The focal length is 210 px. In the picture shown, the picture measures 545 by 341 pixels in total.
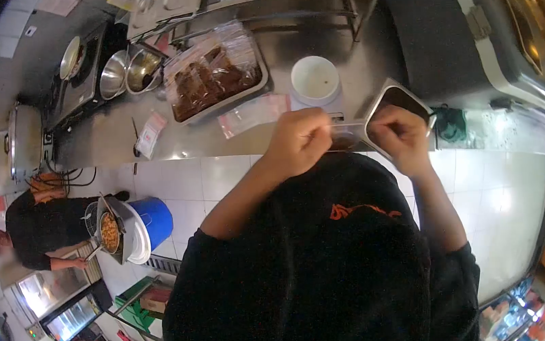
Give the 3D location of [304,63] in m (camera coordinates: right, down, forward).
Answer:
(0.072, -0.247, 0.432)

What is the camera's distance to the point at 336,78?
43.9cm

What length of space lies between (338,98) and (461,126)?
0.375 metres

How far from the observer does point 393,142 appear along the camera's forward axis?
0.819 ft

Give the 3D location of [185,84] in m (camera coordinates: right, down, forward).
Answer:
(-0.255, -0.249, 0.533)

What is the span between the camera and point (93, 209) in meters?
1.184

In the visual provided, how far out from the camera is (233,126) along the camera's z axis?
56.9cm

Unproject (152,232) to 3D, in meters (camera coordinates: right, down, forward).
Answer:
(-1.153, 0.587, 1.705)

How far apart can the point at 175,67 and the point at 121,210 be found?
1.198 m

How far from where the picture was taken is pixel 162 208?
1616mm

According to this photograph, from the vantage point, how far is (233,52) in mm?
490

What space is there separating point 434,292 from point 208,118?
688mm

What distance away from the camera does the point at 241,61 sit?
1.600ft

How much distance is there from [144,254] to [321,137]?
5.196 ft

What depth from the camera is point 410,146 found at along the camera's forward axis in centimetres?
24.4

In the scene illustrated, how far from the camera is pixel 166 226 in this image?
1.702 m

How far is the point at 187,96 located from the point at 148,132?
0.197 meters
